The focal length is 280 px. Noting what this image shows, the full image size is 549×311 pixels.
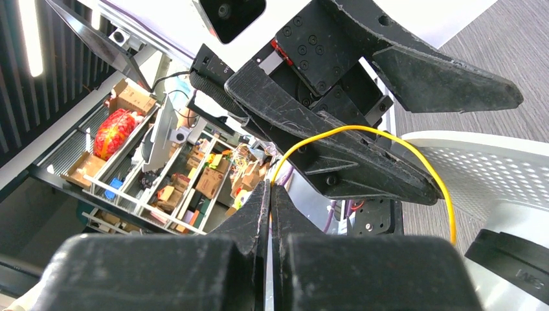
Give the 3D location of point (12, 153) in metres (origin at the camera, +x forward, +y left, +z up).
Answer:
(3.168, 3.011, 0.038)

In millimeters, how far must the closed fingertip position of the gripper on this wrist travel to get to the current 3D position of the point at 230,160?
4176

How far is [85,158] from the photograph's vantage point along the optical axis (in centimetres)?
341.1

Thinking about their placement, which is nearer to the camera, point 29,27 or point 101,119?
point 29,27

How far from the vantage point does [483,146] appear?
0.297ft

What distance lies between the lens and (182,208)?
3.540m

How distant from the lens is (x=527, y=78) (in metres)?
0.315

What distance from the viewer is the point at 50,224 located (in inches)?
138.60

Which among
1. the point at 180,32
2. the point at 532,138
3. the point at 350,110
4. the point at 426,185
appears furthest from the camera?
the point at 180,32

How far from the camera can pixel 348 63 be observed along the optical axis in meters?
0.182

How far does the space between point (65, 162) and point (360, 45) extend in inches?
167.40

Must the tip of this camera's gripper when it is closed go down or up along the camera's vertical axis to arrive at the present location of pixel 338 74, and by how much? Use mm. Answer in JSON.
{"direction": "up", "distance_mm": 70}

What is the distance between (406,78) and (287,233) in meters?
0.132

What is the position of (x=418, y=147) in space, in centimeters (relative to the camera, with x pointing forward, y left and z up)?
(12.9, -6.6, 0.4)

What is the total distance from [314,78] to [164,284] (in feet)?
0.540

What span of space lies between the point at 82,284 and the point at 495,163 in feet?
0.399

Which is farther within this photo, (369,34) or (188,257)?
(369,34)

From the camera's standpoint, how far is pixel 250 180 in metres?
3.575

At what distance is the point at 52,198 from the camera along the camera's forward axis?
354.3 cm

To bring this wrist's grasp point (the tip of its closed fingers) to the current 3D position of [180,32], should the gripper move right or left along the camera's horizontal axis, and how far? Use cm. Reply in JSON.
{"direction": "left", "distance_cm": 22.9}

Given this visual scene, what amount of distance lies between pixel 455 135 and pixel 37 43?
3.398m

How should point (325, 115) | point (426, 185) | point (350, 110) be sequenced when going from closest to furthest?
point (426, 185) < point (325, 115) < point (350, 110)

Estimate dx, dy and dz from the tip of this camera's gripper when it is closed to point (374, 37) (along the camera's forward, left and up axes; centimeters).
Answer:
(1.1, -6.0, 8.5)

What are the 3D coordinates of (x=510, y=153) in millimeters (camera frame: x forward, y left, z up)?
(85, -72, 1)

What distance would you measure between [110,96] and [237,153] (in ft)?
6.403

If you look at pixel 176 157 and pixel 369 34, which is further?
pixel 176 157

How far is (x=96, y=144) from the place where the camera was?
3.431 m
